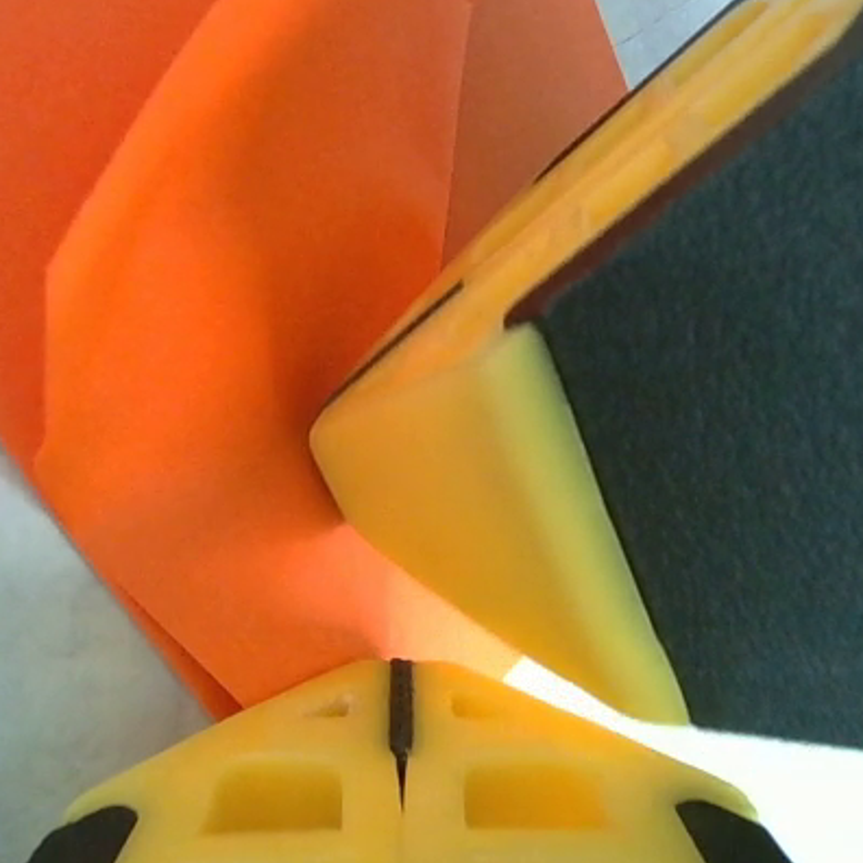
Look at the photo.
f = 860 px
The horizontal and vertical correction to target the orange paper sheet at column 212, row 299 is 1.8 cm left and 4.4 cm up.
Depth-wise, along the approach, the orange paper sheet at column 212, row 299 lies in front of the fingers by 1.1 cm.
